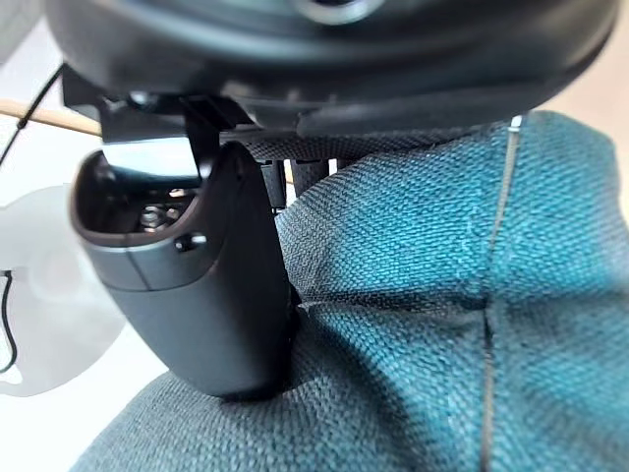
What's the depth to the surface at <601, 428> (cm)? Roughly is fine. approximately 5 centimetres
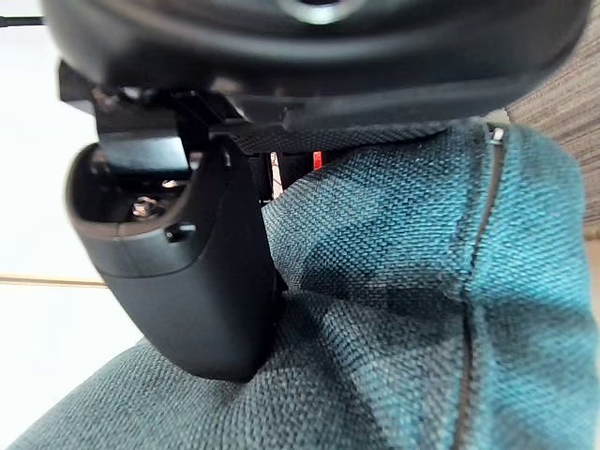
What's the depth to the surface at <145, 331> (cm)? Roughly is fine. approximately 6 centimetres
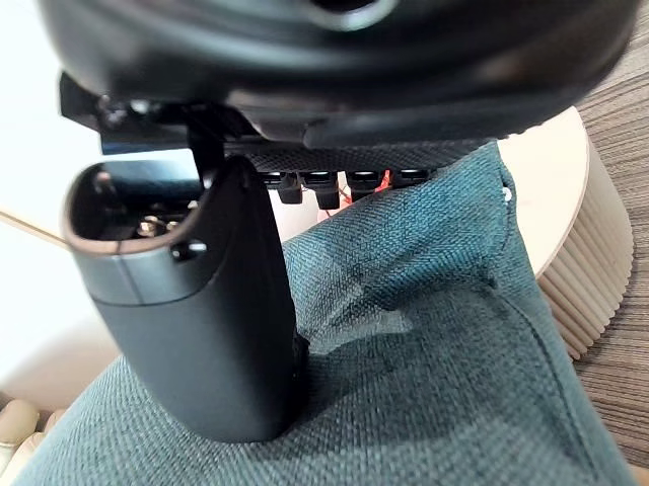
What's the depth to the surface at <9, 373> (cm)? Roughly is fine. approximately 57 centimetres
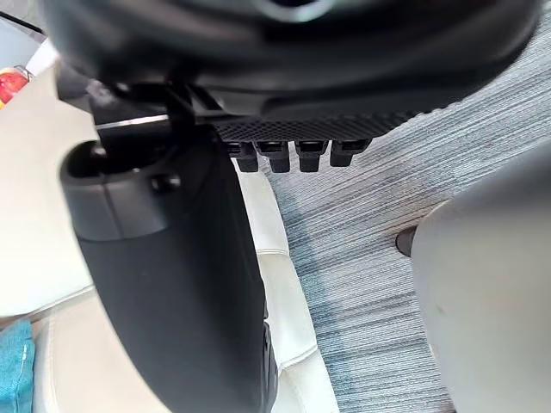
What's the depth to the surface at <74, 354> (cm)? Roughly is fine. approximately 35 centimetres
